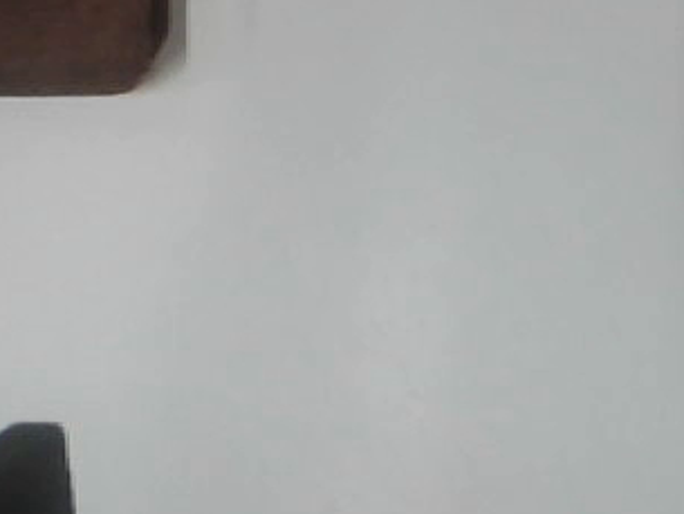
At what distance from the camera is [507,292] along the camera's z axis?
0.376 meters

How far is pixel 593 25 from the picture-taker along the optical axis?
0.370 metres

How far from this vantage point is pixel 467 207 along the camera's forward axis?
1.248 ft

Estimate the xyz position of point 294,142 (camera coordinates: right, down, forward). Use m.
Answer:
(-0.017, -0.041, 0.398)

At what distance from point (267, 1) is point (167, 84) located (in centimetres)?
4.8

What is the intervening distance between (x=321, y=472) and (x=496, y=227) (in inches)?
4.07

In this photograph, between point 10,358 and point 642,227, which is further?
point 10,358

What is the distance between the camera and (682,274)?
0.360 metres

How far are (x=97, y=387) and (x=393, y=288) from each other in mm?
115

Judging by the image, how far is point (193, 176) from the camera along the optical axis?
1.342 feet

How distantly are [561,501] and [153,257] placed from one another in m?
0.167

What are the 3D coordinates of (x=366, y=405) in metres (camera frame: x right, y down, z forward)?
(0.009, 0.051, 0.388)

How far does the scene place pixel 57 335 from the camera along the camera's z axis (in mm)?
422

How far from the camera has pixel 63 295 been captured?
0.422 m

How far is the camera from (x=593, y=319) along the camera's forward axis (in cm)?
36.8

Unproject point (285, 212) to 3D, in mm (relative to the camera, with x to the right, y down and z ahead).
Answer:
(-20, -16, 399)

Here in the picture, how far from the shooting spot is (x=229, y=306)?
1.324 feet

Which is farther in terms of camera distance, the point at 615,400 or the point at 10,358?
the point at 10,358

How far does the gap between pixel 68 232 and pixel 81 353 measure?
1.75 inches

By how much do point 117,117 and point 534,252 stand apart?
16.1 cm
